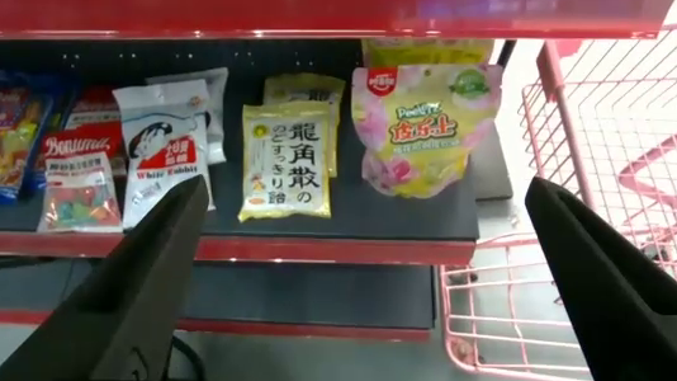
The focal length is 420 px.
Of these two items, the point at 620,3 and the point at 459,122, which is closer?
the point at 620,3

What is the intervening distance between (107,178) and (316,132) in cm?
31.1

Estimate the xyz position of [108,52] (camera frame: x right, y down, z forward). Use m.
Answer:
(-0.376, -0.224, 0.675)

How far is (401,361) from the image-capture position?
0.964m

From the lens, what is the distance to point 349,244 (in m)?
0.588

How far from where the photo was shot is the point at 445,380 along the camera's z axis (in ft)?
3.097

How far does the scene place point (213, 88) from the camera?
658 millimetres

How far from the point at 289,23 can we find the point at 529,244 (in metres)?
0.905

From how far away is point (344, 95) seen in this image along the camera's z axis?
68.5 centimetres

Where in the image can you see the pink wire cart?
[652,192]

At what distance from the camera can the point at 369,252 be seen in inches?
23.53

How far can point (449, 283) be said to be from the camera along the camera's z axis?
1.015m

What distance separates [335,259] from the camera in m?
0.603

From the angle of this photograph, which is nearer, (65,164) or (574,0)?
(574,0)

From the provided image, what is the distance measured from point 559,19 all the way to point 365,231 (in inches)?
15.78

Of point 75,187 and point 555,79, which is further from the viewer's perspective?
point 75,187

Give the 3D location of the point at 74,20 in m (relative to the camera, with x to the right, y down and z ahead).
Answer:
(-0.145, -0.092, 0.226)

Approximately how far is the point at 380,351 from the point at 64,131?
0.784 m
